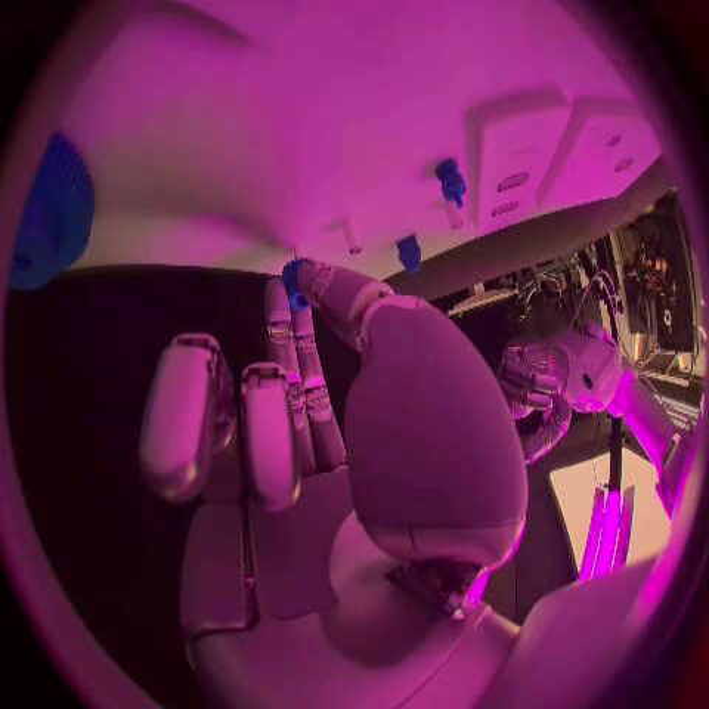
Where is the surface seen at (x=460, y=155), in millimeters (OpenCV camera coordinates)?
(59, -85, 77)

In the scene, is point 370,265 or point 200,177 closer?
point 200,177

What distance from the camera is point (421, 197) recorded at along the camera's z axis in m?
0.110

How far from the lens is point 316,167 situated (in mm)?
74

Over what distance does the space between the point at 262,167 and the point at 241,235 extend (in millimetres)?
43

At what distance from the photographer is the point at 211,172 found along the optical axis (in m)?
0.055

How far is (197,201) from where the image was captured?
0.063 meters

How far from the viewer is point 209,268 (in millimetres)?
109

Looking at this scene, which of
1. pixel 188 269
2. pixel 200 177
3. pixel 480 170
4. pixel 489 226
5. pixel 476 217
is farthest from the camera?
pixel 489 226

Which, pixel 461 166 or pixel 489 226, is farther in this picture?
pixel 489 226

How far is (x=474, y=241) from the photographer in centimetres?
19.7

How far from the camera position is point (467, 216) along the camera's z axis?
0.456 ft

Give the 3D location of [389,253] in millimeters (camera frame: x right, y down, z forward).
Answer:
(40, -79, 187)

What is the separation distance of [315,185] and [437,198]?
0.085 m

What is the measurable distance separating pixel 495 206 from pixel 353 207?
0.111 meters

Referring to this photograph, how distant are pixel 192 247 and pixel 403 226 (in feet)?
0.481

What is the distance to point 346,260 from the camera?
175mm

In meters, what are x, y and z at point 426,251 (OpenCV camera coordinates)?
(0.085, -0.090, 0.200)

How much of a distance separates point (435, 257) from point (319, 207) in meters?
0.179

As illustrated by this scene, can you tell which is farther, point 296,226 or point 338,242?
point 338,242

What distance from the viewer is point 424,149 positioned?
0.074 m

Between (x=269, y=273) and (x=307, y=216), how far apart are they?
0.063 m

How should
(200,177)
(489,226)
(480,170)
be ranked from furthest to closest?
1. (489,226)
2. (480,170)
3. (200,177)
